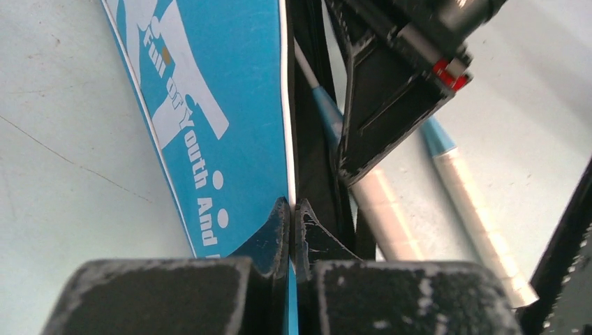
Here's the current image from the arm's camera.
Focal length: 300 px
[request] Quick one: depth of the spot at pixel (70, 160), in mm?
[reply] approximately 253 mm
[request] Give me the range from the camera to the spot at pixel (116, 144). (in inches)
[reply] approximately 10.3 in
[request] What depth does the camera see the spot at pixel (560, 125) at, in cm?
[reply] approximately 35.1 cm
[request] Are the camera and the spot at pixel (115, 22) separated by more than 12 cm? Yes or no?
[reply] yes
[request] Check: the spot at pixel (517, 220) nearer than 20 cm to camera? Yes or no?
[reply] no
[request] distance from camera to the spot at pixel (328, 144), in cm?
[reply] approximately 28.5 cm
